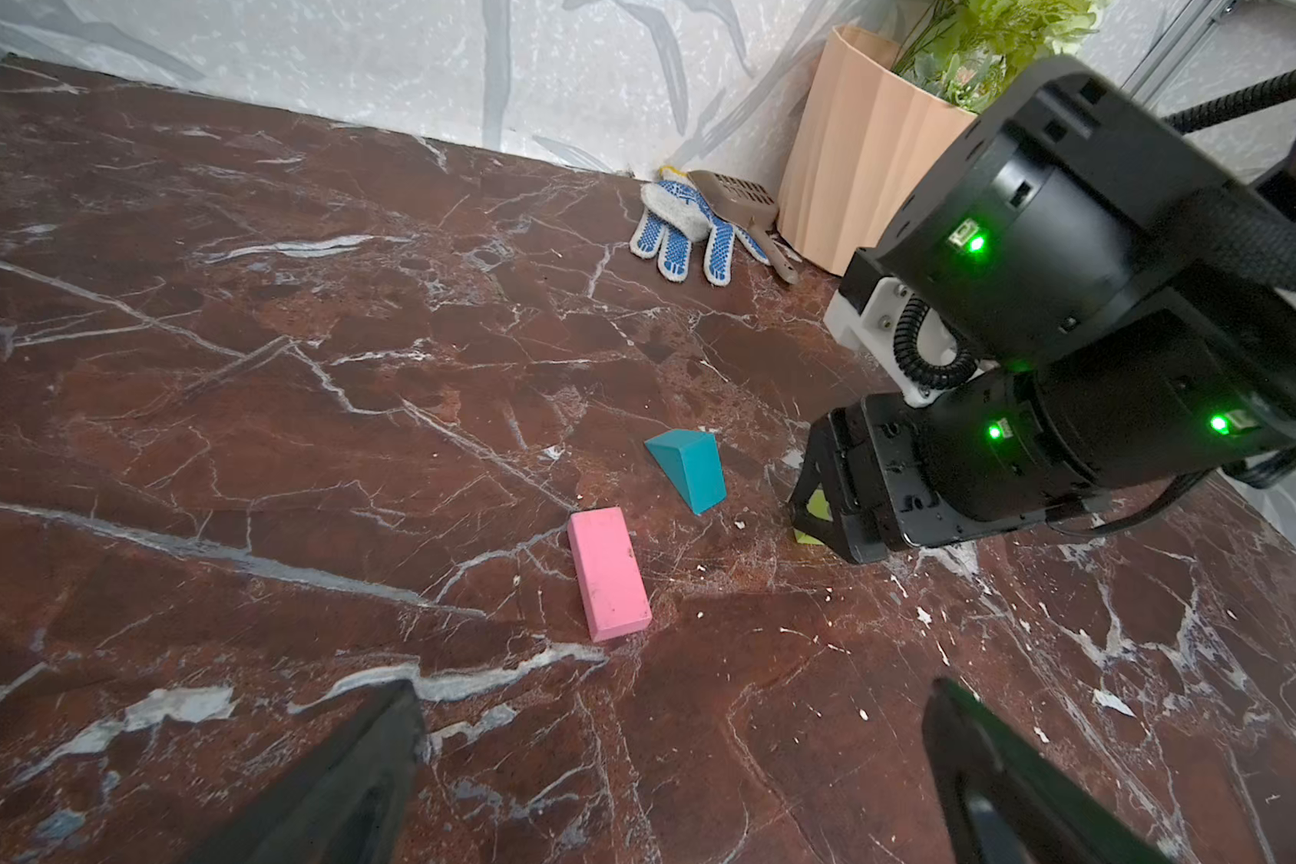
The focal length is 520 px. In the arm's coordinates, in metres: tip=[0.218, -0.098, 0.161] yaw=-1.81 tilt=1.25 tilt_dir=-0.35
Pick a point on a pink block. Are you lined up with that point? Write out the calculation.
Pink block: at (607, 572)
Going straight down, the gripper lands at: (542, 840)
Error right in the picture ≈ 0.015 m
Error up in the picture ≈ 0.102 m
Picture right, in the arm's axes = (cos(yaw), sin(yaw)) = (cos(-1.81), sin(-1.81)) = (-0.237, -0.972)
Picture up, in the arm's axes = (-sin(yaw), cos(yaw)) = (0.972, -0.237)
Move = error right · picture right + error up · picture up = 0.015 · (-0.237, -0.972) + 0.102 · (0.972, -0.237) = (0.096, -0.039) m
Goal = tip + move = (0.218, -0.098) + (0.096, -0.039) = (0.314, -0.137) m
Distance to move = √(0.096² + (-0.039)²) = 0.104 m
Lined up (within 0.02 m)? 0.104 ≥ 0.02, so no
